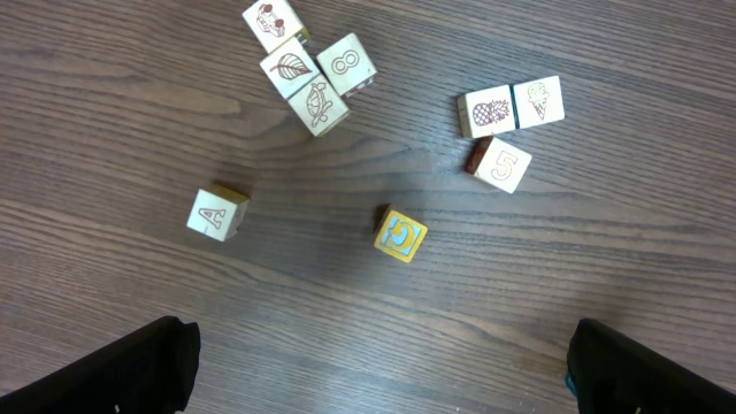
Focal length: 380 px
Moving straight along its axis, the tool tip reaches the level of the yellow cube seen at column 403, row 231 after 160 millimetres.
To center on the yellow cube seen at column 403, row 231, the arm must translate right.
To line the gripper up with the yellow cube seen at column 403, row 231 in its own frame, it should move 24 millimetres to the right and 59 millimetres down.
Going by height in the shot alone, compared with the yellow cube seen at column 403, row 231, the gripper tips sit lower.
